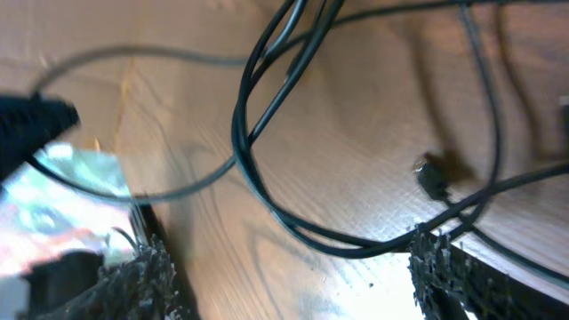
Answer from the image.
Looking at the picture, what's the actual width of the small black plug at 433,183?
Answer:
~0.6 inches
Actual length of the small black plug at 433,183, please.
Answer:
~1.0 inches
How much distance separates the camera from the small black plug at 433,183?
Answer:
~6.6 inches
